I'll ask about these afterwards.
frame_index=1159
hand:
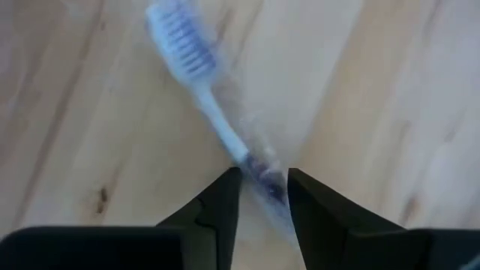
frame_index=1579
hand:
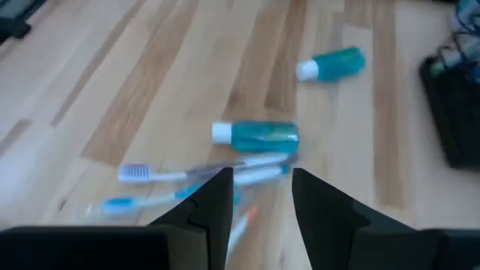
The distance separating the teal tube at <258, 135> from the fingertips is fifteen centimetres.
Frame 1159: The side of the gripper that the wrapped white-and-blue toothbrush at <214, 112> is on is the left.
